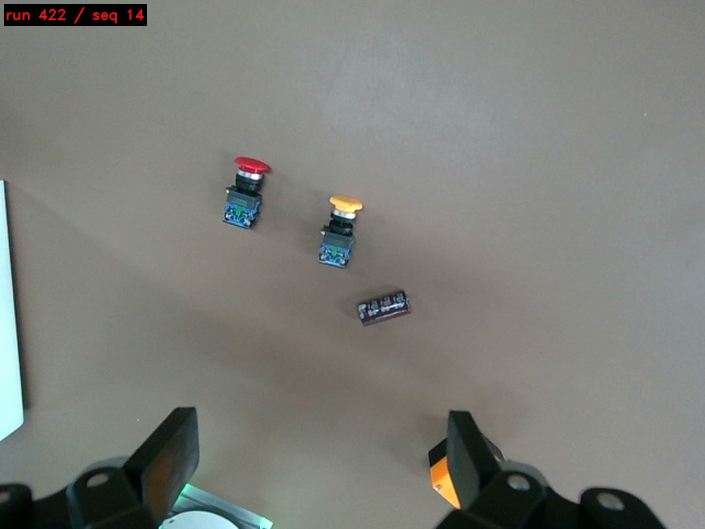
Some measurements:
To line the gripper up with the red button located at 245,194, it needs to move 113 mm to the left.
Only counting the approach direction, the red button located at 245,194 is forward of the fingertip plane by 343 mm.
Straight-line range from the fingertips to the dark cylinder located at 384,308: 364 mm.
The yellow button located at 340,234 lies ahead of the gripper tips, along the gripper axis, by 345 mm.
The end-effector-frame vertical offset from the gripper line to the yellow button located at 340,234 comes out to 58 mm up.
